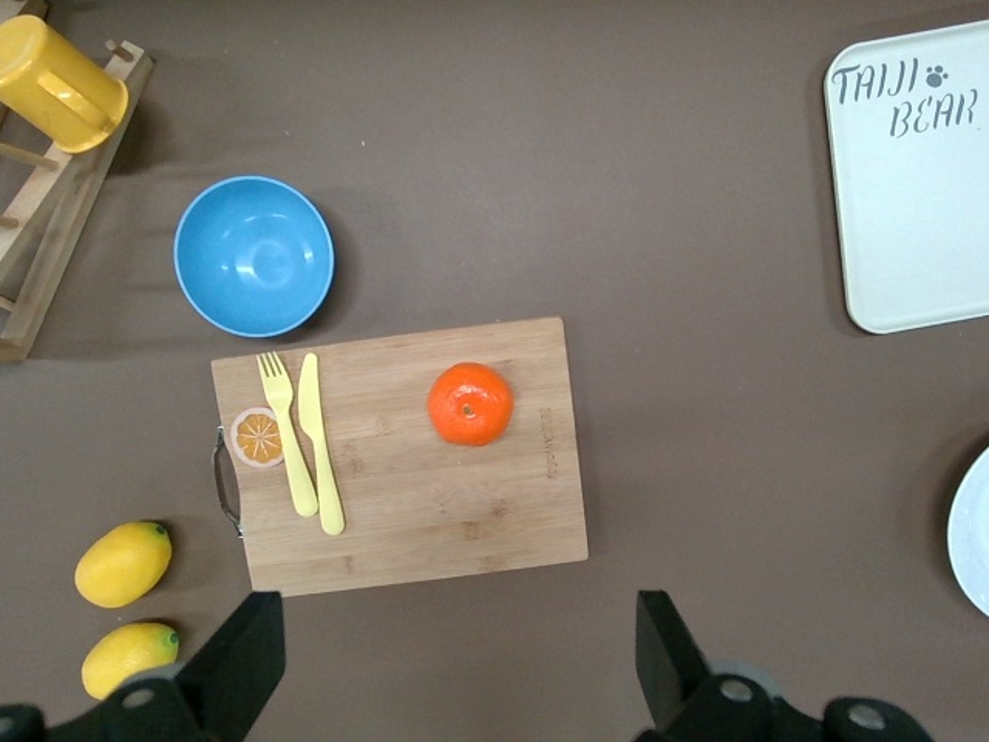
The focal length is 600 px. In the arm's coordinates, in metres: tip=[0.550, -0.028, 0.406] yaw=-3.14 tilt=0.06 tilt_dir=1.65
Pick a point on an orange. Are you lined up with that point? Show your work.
Orange: pixel (472, 402)
Where the gripper would land: (485, 392)
Error right in the picture ≈ -0.011 m
Error up in the picture ≈ -0.009 m
Picture right, in the arm's axes = (cos(yaw), sin(yaw)) = (cos(-3.14), sin(-3.14)) = (-1.000, -0.002)
Picture up, in the arm's axes = (-sin(yaw), cos(yaw)) = (0.002, -1.000)
Move = error right × picture right + error up × picture up = -0.011 × (-1.000, -0.002) + (-0.009) × (0.002, -1.000) = (0.011, 0.009) m
Goal = tip + move = (0.550, -0.028) + (0.011, 0.009) = (0.561, -0.019) m
Distance to move = √(0.011² + 0.009²) = 0.014 m
Lined up (within 0.02 m)? 0.014 < 0.02, so yes
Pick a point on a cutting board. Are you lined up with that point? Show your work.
Cutting board: pixel (435, 509)
Where the gripper would land: (485, 392)
Error right in the picture ≈ -0.052 m
Error up in the picture ≈ -0.122 m
Picture right, in the arm's axes = (cos(yaw), sin(yaw)) = (cos(-3.14), sin(-3.14)) = (-1.000, -0.002)
Picture up, in the arm's axes = (-sin(yaw), cos(yaw)) = (0.002, -1.000)
Move = error right × picture right + error up × picture up = -0.052 × (-1.000, -0.002) + (-0.122) × (0.002, -1.000) = (0.052, 0.122) m
Goal = tip + move = (0.550, -0.028) + (0.052, 0.122) = (0.602, 0.094) m
Distance to move = √(0.052² + 0.122²) = 0.133 m
Lined up (within 0.02 m)? 0.133 ≥ 0.02, so no
